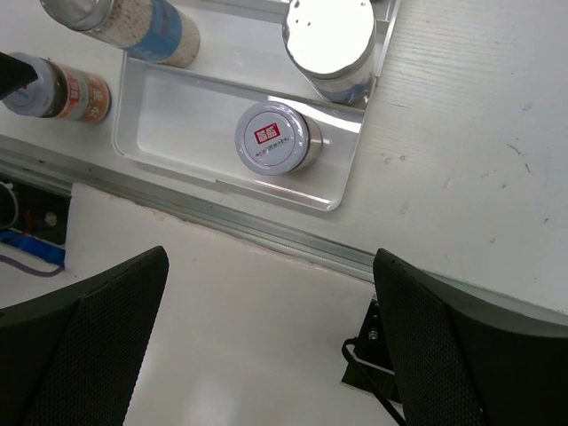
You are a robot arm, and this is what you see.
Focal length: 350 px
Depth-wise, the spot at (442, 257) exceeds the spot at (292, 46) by 14.5 cm.
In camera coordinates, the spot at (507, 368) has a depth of 6.0 cm.
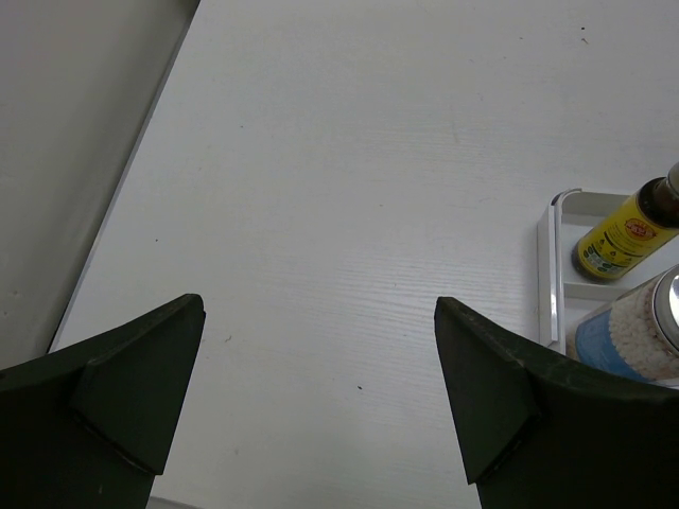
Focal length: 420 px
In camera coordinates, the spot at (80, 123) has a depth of 48.1 cm.
